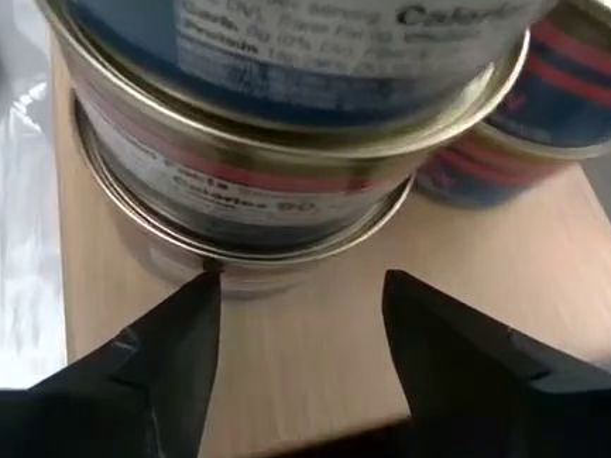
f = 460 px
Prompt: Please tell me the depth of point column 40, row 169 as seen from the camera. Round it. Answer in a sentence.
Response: In this image, the depth of point column 40, row 169 is roughly 29 centimeters.

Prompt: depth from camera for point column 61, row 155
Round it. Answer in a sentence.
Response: Seen from the camera, point column 61, row 155 lies at a depth of 14 centimeters.

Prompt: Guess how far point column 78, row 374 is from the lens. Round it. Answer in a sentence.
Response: From where the picture was taken, point column 78, row 374 is about 6 centimeters away.

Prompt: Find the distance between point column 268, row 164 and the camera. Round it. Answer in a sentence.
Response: Relative to the camera, point column 268, row 164 sits at a depth of 7 centimeters.

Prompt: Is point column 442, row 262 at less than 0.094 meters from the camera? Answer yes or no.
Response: No

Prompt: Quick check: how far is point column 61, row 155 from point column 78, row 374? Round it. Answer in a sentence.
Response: The distance of point column 61, row 155 from point column 78, row 374 is about 10 centimeters.

